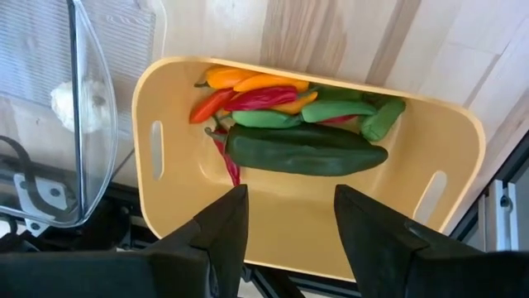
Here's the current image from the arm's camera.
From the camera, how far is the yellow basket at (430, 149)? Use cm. 18.8 cm.
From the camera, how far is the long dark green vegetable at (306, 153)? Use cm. 21.0 cm.
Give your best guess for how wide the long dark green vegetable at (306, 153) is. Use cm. 4.1 cm.
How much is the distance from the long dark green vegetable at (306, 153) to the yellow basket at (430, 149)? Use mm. 88 mm.
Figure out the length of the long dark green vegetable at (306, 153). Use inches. 4.9 in.
